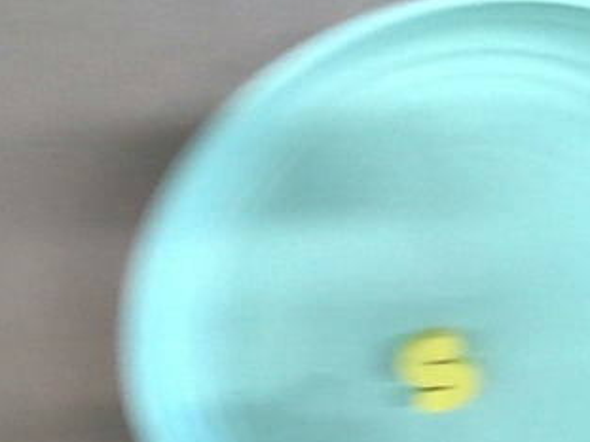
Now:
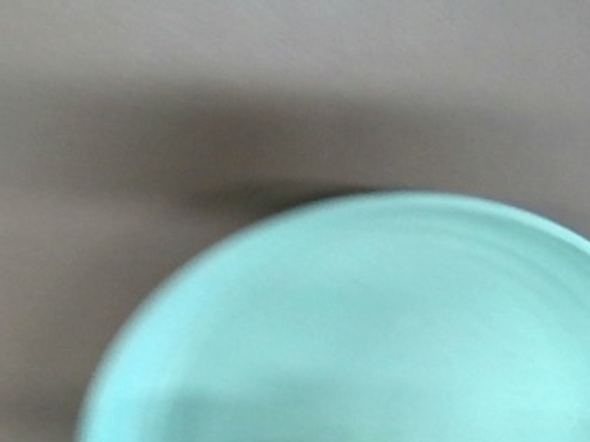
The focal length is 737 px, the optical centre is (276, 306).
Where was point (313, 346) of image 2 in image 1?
[366, 212]
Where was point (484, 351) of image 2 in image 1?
[561, 189]
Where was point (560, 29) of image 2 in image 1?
out of view
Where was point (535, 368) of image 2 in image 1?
out of view
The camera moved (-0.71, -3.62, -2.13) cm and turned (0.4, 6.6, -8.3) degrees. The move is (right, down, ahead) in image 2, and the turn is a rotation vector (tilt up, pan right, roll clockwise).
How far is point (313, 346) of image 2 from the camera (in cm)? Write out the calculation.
Same point in image 1: (366, 212)
Lens distortion: small
Without the rotation = (366, 212) rotated by (-0.4, -6.6, 8.3) degrees = (293, 226)
Parallax in y = 226 - 346 = -120 px
Pixels from centre = 226 - 306 = -80 px
Depth = (focal length × move down - pixels from centre × move ahead) / parallax = (737 × (-3.62) - (-80) × (-2.13)) / (-120) = (-2667.94 - 170.4) / (-120) = -2838.34 / (-120) = 23.7 cm
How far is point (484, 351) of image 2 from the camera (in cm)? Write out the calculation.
Same point in image 1: (561, 189)
Lens distortion: small
Without the rotation = (561, 189) rotated by (-0.4, -6.6, 8.3) degrees = (480, 233)
Parallax in y = 233 - 351 = -118 px
Pixels from centre = 233 - 306 = -73 px
Depth = (focal length × move down - pixels from centre × move ahead) / parallax = (737 × (-3.62) - (-73) × (-2.13)) / (-118) = (-2667.94 - 155.49) / (-118) = -2823.43 / (-118) = 23.9 cm
